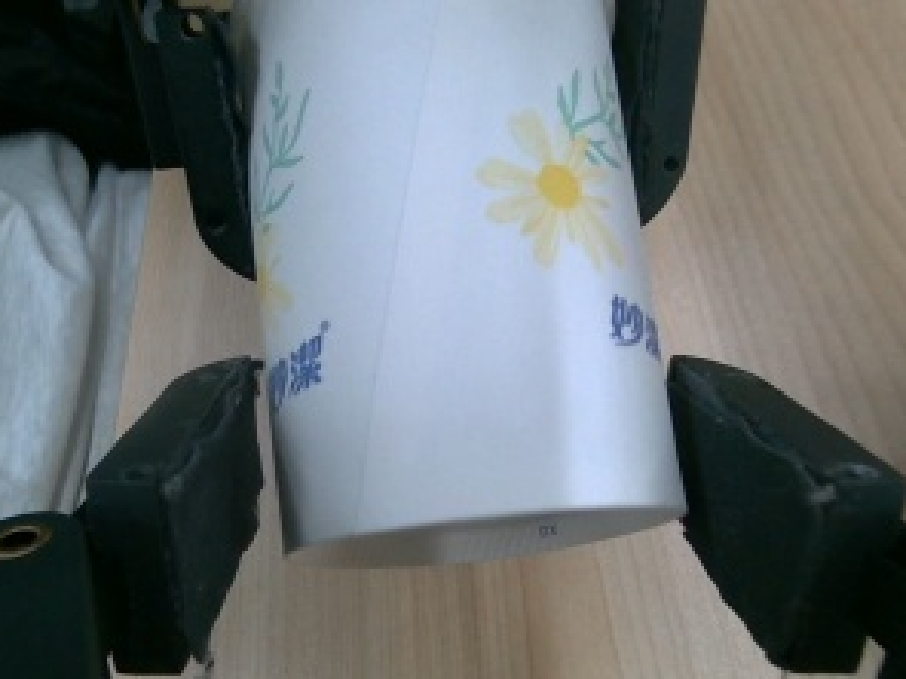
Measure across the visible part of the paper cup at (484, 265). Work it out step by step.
Actual span ≈ 4.7 cm
Edge pixels: (261, 292), (638, 247)
Span in the image = √((638 - 261)² + (292 - 247)²) = 380 px
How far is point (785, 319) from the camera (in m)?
0.190
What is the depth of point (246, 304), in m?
0.215
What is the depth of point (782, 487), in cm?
6.9
